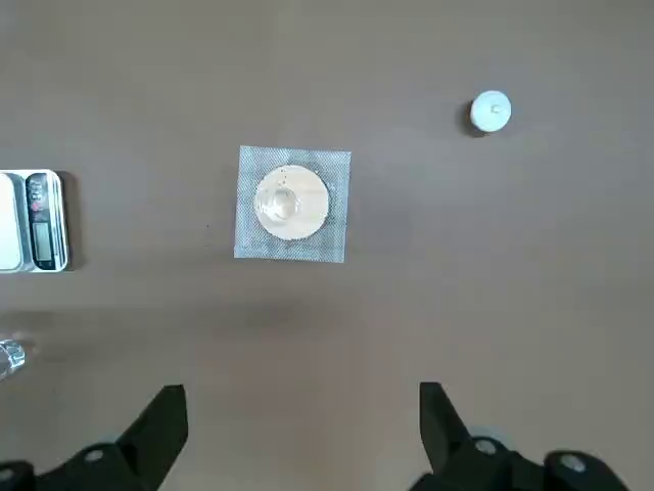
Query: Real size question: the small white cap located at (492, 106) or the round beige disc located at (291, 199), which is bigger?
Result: round beige disc
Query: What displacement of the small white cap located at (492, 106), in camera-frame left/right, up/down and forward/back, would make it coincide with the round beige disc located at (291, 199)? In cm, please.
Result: 25.5 to the left; 13.2 down; 7.9 back
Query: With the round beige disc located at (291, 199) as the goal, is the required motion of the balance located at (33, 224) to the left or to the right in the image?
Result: right
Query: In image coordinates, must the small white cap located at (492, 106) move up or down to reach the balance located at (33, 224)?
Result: down
